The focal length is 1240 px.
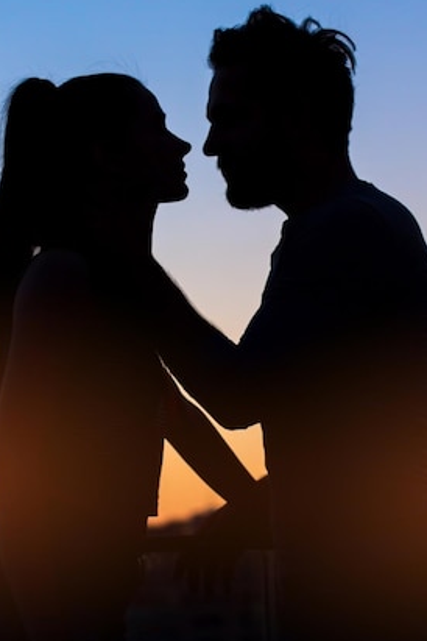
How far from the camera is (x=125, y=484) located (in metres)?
2.06

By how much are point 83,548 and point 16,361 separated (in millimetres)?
318

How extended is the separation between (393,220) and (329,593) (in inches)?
24.2

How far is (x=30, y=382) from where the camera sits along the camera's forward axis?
194 centimetres

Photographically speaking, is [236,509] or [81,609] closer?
[81,609]

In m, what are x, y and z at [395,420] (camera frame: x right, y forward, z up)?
(0.28, 1.95, -0.16)

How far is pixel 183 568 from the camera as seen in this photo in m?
2.48

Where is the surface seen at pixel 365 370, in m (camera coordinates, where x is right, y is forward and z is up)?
(0.24, 1.97, -0.08)

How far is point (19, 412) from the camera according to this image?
1.93 metres

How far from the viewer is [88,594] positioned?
1.94 m

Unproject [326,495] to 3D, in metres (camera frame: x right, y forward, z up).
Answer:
(0.17, 1.92, -0.27)

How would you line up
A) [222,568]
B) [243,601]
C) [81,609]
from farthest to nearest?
[243,601]
[222,568]
[81,609]

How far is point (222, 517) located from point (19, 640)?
0.57 metres

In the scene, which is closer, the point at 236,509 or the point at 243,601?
the point at 236,509

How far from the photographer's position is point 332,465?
192cm

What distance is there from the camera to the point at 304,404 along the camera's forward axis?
1959 mm

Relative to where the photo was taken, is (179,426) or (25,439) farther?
(179,426)

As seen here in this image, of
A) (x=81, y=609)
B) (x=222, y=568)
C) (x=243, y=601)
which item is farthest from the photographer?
(x=243, y=601)

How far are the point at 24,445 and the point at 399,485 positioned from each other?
22.9 inches

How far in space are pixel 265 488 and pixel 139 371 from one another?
54 cm

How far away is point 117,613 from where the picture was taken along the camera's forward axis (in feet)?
6.70

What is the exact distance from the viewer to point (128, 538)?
6.80 ft

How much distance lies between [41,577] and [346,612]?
18.3 inches
